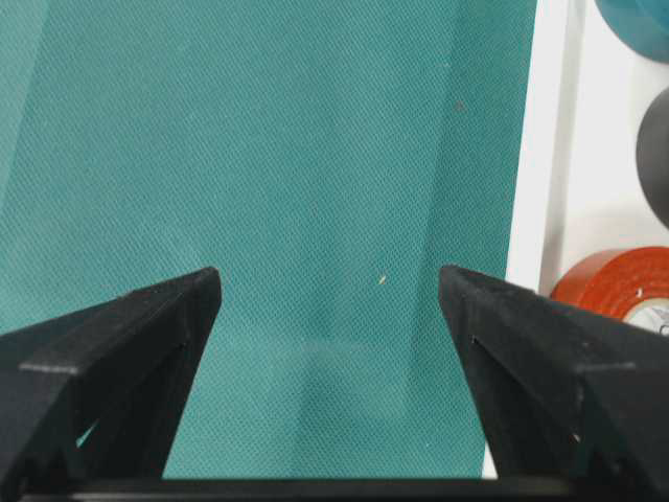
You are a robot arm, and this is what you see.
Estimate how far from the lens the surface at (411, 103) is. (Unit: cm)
24.7
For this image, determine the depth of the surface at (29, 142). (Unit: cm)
21.5
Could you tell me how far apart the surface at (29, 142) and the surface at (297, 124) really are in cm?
8.7
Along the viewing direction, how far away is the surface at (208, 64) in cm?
23.1
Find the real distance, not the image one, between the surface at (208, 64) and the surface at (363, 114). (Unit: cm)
5.6
